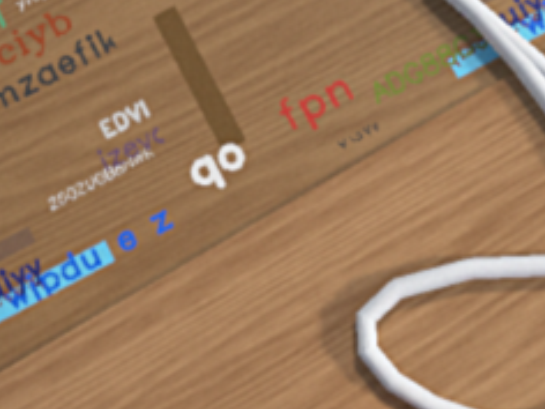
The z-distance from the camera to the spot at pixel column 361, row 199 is 23.2 cm.
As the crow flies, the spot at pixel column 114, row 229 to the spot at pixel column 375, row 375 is 8.1 cm.
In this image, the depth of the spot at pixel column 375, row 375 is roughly 22.3 cm.
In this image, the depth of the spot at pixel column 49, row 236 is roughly 24.0 cm.
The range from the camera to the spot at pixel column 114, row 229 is 23.9 cm.
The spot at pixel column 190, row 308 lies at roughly 23.1 cm from the camera.
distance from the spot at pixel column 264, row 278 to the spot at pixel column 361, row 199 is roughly 3.3 cm
